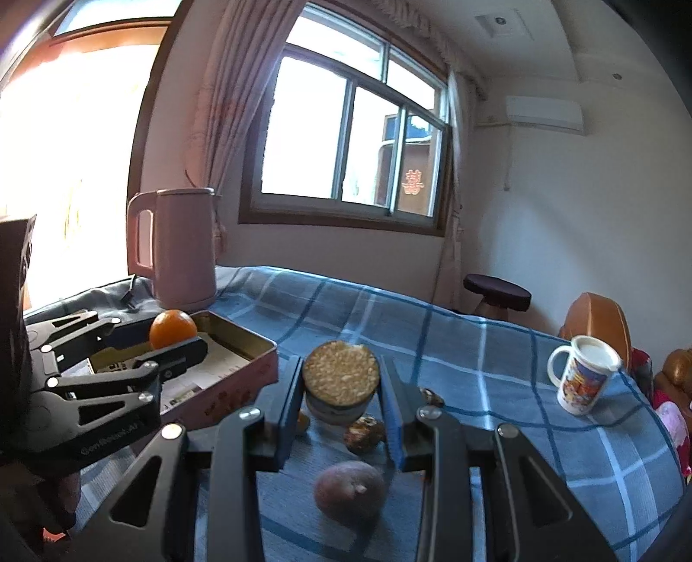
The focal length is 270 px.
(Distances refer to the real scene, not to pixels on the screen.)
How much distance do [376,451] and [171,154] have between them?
4.075 ft

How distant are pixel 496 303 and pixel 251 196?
6.112 ft

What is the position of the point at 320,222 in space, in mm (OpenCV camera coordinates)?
(-100, -418, 1474)

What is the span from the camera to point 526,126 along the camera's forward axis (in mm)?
1634

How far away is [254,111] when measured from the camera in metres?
0.93

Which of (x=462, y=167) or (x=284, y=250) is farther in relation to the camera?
(x=462, y=167)

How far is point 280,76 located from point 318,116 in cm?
35.8

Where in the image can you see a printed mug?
(584, 376)

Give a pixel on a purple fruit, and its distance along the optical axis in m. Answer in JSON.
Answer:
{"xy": [349, 489], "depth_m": 0.139}

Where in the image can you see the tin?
[254,359]

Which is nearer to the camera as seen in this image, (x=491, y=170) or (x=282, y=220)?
(x=282, y=220)

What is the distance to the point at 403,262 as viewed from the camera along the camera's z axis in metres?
2.07

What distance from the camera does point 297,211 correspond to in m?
1.40

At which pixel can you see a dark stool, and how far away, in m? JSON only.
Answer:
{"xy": [497, 292], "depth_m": 1.769}

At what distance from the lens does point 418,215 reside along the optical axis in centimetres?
213.0

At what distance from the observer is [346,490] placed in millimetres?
138

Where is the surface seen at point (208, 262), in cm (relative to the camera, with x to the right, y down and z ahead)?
(-25.1, -6.6, 46.8)

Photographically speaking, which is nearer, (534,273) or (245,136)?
(245,136)

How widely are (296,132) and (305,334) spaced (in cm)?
131.7

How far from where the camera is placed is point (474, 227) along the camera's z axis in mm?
2351

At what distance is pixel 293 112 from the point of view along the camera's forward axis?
120.9 cm
